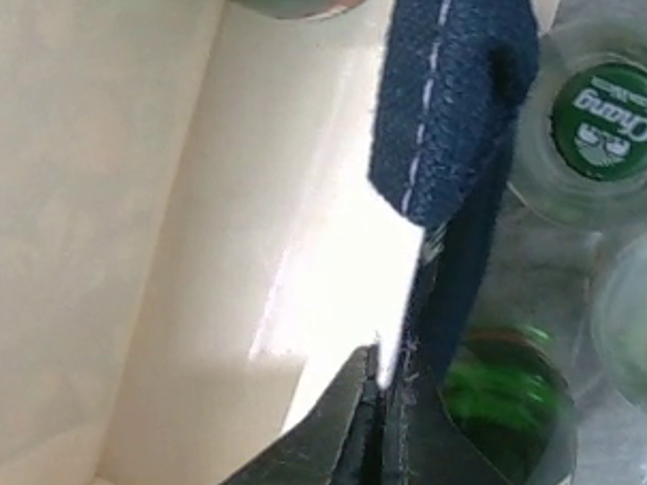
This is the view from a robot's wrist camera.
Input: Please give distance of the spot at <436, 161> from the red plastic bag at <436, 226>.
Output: Can't see any red plastic bag
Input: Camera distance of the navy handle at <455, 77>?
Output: About 11.3 centimetres
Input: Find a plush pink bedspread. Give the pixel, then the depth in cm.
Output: No plush pink bedspread in view
